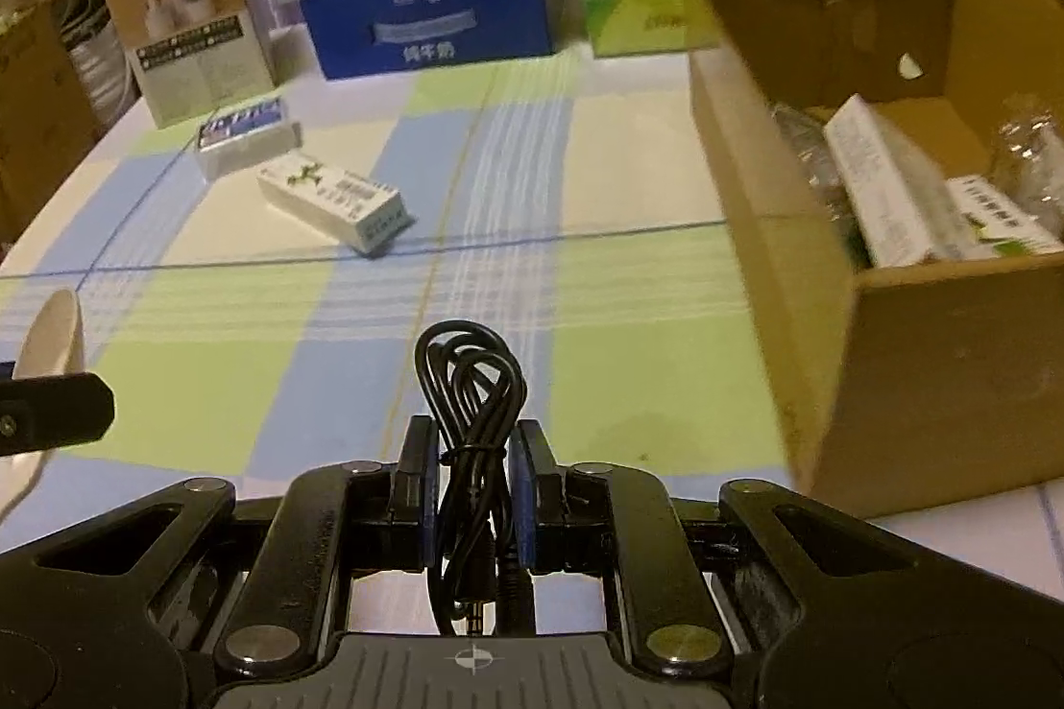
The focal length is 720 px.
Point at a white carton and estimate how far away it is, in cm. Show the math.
Position in the image: (343, 204)
Opposite edges: (318, 229), (347, 172)
Span in the image = sqrt((347 - 318)^2 + (229 - 172)^2) = 64 px
Real span: about 4.4 cm
Distance = focal length * real span / span in the image = 720 * 4.4 / 64 = 49.5 cm
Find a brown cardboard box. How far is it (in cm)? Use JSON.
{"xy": [935, 382], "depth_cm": 19.3}
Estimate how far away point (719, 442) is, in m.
0.30
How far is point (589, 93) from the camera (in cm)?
57.0
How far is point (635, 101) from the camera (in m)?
0.55
